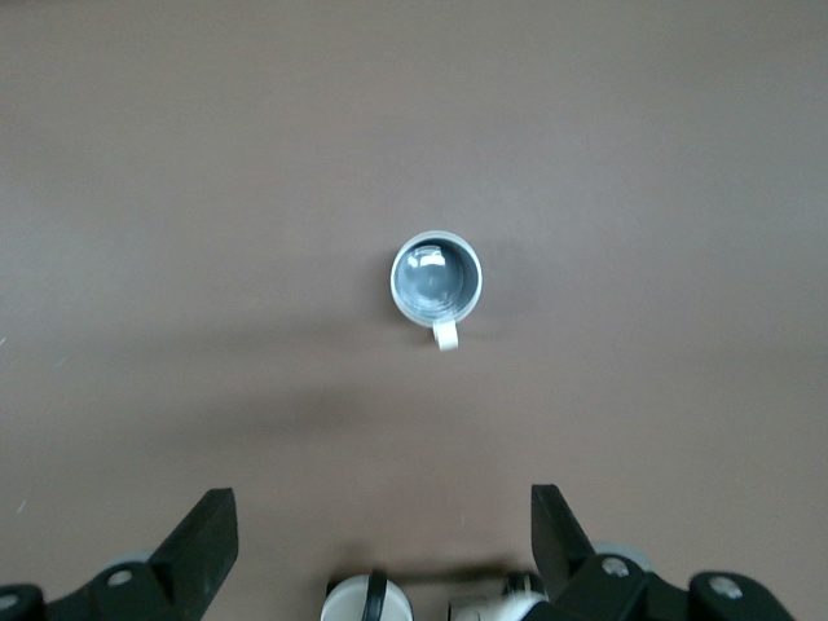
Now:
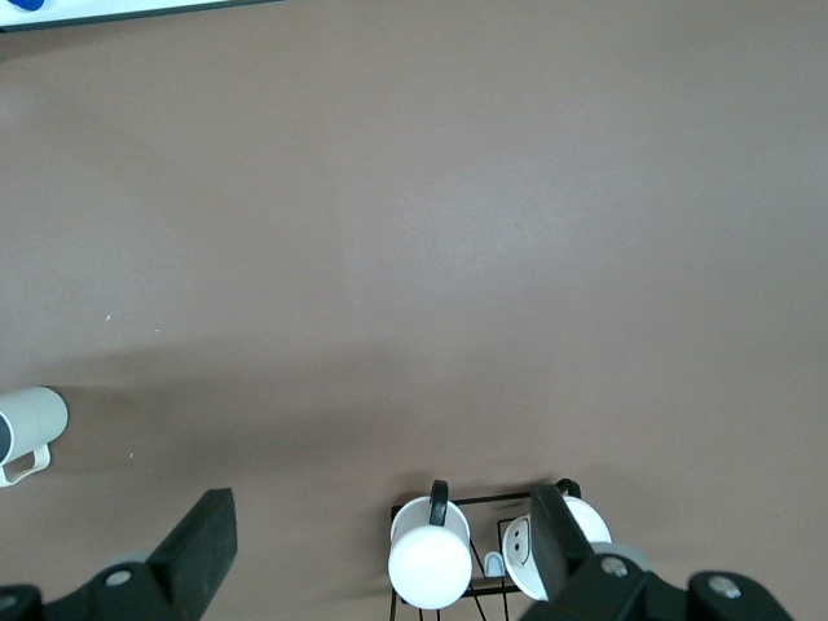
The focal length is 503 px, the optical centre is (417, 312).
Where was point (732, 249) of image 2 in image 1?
[735, 303]
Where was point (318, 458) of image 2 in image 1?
[243, 521]
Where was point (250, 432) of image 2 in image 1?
[163, 488]
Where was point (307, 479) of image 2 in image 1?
hidden
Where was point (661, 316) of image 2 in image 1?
[649, 376]
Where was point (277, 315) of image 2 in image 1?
[200, 352]
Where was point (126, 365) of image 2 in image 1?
[15, 403]
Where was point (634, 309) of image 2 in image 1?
[618, 367]
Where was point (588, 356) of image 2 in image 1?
[562, 418]
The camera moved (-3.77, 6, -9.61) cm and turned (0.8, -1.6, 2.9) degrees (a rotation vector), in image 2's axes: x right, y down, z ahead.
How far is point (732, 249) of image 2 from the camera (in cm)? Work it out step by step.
In image 1: (735, 303)
Lens distortion: small
Without the rotation = (735, 303) rotated by (-0.8, 1.6, -2.9) degrees = (754, 293)
Disparity in y = 293 - 249 = 44 px
Pixels from centre = 293 - 312 = -19 px
Depth = (focal length · move down - pixels from centre · move ahead) / disparity = (503 · 6 - (-19) · (-9.61)) / 44 = (3018 - 182.59) / 44 = 2835.41 / 44 = 64.4 cm
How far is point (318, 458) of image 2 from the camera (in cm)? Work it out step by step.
In image 1: (243, 521)
Lens distortion: small
Without the rotation = (243, 521) rotated by (-0.8, 1.6, -2.9) degrees = (268, 536)
Disparity in y = 536 - 458 = 78 px
Pixels from centre = 536 - 312 = 224 px
Depth = (focal length · move down - pixels from centre · move ahead) / disparity = (503 · 6 - 224 · (-9.61)) / 78 = (3018 - (-2152.64)) / 78 = 5170.64 / 78 = 66.3 cm
